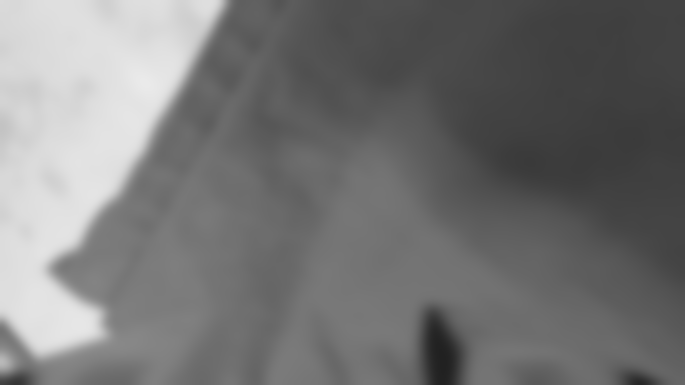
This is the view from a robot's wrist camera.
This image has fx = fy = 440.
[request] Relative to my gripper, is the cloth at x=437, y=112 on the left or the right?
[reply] Right.
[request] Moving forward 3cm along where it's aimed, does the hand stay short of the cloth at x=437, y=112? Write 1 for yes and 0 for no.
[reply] 1
